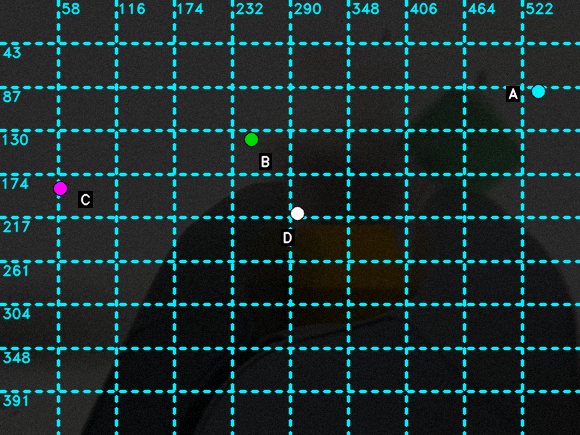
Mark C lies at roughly 23.9 cm from the camera.
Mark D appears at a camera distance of 23.8 cm.
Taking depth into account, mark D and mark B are 5.8 cm apart.
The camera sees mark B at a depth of 21.4 cm.
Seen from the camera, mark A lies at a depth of 19.1 cm.
